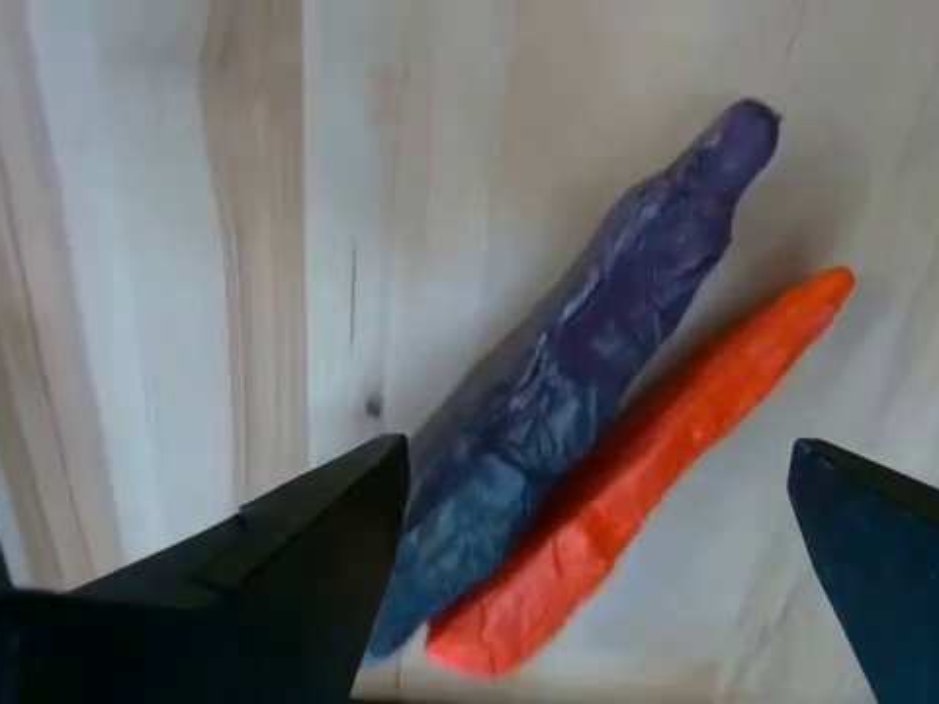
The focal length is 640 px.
Relative to the orange-red chili at 660,470, the gripper is on the left.
The vertical direction in the picture that takes the orange-red chili at 660,470 to the purple chili at 581,362 is up.
